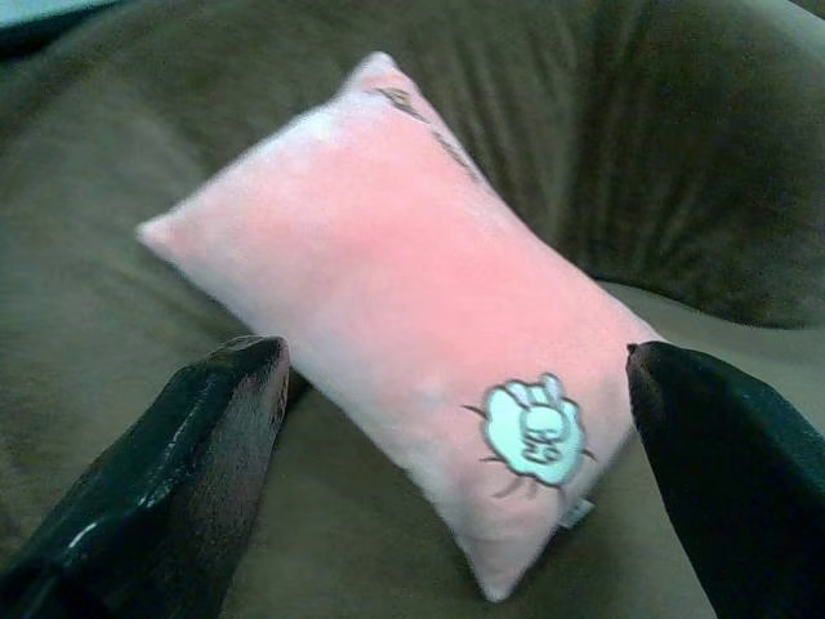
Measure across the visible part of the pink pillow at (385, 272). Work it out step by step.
True span ~ 36.4 cm
Opposite edges: (260, 144), (591, 484)
Apparent span = sqrt((591 - 260)**2 + (484 - 144)**2) = 475 px
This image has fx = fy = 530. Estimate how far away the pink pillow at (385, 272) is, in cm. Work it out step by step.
Depth = focal length * true span / apparent span = 530 * 36.4 / 475 = 40.6 cm
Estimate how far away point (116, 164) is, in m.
0.397
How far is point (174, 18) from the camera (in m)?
0.441
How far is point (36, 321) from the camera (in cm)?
32.5
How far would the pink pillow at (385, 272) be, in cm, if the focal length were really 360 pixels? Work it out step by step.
Depth = focal length * true span / apparent span = 360 * 36.4 / 475 = 27.6 cm
